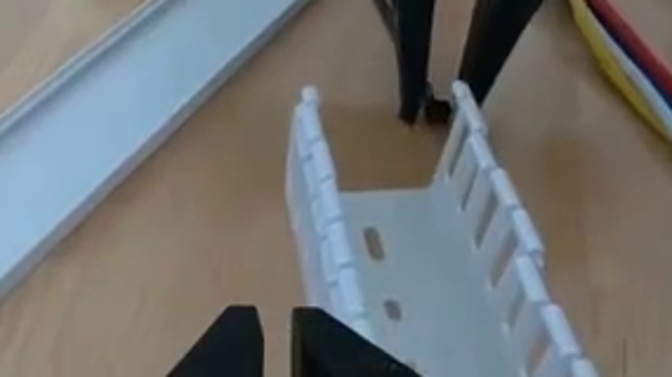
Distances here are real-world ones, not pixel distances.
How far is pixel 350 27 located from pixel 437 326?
0.484ft

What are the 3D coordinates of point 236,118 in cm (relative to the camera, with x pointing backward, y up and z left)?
(-27.9, 2.5, 3.7)

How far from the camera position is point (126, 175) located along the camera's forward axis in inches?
9.96

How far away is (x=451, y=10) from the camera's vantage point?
340mm

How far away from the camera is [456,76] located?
31.0cm

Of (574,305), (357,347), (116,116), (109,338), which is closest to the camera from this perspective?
(357,347)

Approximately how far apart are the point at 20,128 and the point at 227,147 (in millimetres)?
76

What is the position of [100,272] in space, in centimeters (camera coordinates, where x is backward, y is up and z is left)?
(-22.5, -2.6, 7.2)

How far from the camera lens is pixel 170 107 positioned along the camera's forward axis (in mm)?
280

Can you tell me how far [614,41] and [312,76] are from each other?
0.120 m

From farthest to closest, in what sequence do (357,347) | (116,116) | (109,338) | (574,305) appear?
(116,116) > (574,305) > (109,338) > (357,347)

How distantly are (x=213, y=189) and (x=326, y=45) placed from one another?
0.092 metres

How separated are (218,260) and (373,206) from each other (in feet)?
0.182

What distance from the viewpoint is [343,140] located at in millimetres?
279

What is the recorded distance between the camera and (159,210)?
0.245m

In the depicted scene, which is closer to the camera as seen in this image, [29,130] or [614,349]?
[614,349]

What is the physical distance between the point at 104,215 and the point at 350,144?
0.090 m

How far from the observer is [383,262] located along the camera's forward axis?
24.0cm

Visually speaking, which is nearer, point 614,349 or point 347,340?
point 347,340

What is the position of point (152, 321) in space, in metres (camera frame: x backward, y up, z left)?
(-0.216, -0.039, 0.053)

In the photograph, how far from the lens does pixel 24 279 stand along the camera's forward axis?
0.220m

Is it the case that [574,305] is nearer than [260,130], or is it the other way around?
[574,305]

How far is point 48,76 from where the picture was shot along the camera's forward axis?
28.3 centimetres
